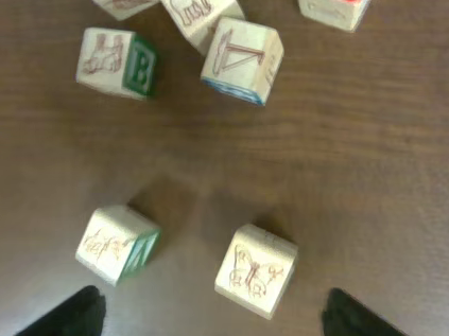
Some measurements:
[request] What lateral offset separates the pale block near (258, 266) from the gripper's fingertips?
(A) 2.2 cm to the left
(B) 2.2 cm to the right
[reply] B
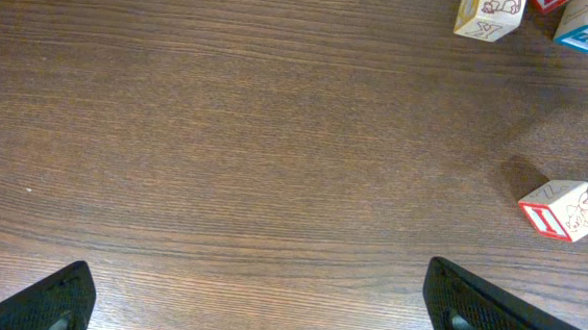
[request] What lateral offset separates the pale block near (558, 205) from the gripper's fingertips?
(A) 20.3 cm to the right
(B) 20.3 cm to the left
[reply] A
